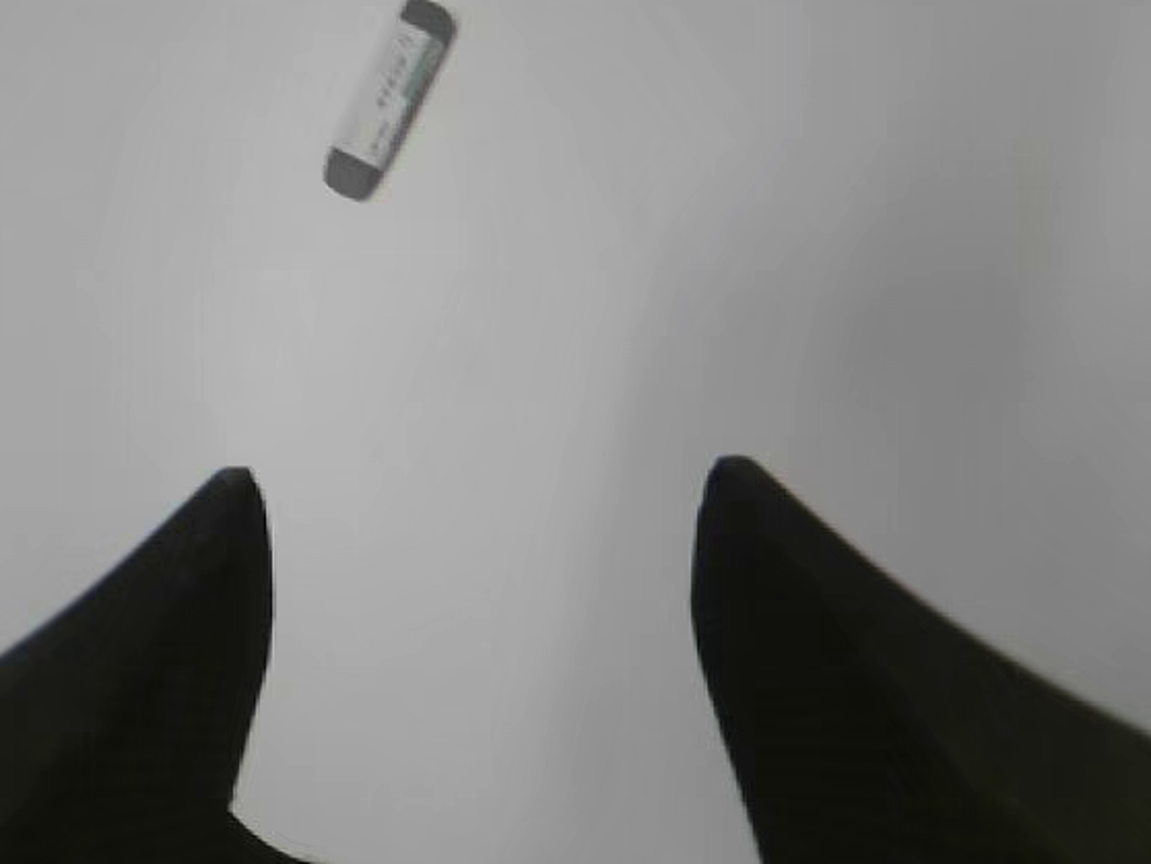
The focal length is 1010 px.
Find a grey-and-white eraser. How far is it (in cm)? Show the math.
Location: (392, 91)
Endpoints: (342, 192), (435, 5)
Span in the image = √((435 − 342)² + (192 − 5)²) = 209 px
Real span ≈ 6.4 cm
Depth = focal length × real span ÷ span in the image = 1010 × 6.4 ÷ 209 = 30.9 cm
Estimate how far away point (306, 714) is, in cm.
33.0
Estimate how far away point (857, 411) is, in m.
0.31
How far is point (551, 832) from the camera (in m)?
0.33
